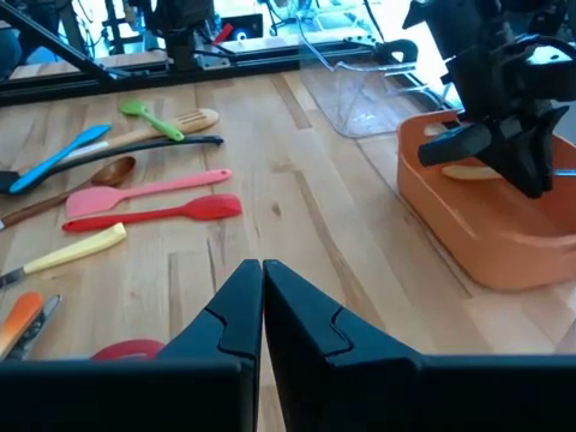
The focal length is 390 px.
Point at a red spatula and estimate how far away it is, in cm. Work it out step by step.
Position in the image: (210, 208)
Edge pixels: (64, 223), (240, 204)
Size in the image = sqrt((240 - 64)**2 + (223 - 204)**2) = 177 px
Real size ~ 20.5 cm
Depth = focal length * real size / size in the image = 390 * 20.5 / 177 = 45.2 cm
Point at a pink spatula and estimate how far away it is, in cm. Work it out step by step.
Position in the image: (93, 199)
Edge pixels: (66, 206), (224, 169)
Size in the image = sqrt((224 - 66)**2 + (206 - 169)**2) = 162 px
Real size ~ 20.1 cm
Depth = focal length * real size / size in the image = 390 * 20.1 / 162 = 48.4 cm
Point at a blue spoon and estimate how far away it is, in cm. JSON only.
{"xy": [93, 132], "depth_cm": 59.4}
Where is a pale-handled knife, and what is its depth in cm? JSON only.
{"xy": [111, 235], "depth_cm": 42.6}
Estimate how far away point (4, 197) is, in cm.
50.5
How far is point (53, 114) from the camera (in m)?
0.667
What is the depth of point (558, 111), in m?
0.351
